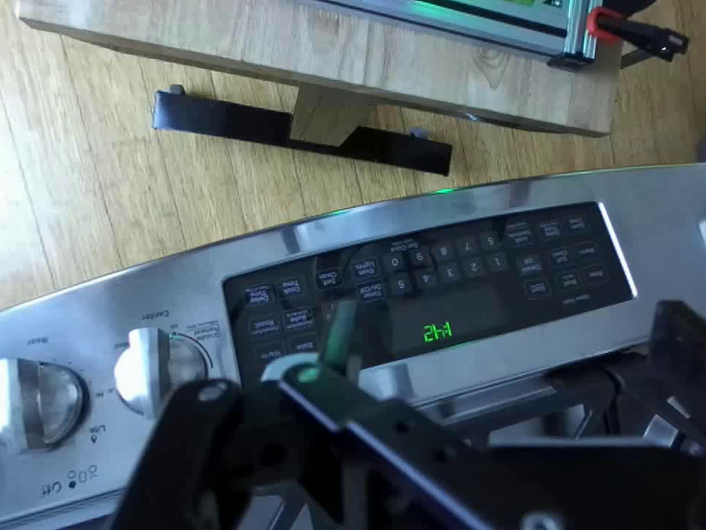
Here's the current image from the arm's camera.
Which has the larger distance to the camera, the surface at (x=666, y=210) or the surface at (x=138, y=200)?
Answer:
the surface at (x=138, y=200)
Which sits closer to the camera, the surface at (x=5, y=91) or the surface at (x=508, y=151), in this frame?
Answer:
the surface at (x=5, y=91)
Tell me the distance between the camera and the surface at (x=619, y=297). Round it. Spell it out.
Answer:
thirty-nine centimetres
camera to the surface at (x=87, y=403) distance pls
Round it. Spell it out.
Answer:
thirty-five centimetres
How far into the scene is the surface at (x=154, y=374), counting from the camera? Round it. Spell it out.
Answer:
thirty-three centimetres
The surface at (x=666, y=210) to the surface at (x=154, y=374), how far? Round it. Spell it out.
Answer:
thirty-nine centimetres
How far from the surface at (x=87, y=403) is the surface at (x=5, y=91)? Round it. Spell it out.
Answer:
one hundred six centimetres
